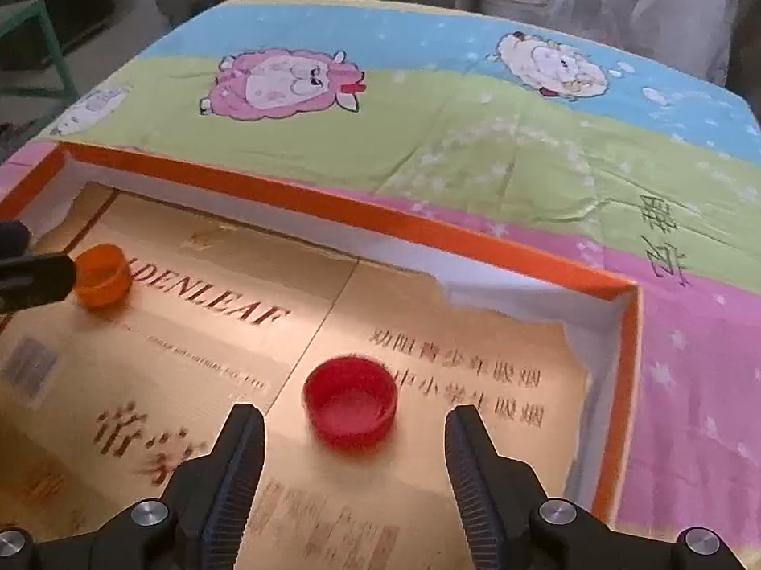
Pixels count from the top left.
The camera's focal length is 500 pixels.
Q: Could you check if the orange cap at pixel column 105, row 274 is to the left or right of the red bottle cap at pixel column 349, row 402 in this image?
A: Left
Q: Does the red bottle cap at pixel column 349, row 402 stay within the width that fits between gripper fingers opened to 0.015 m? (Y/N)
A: N
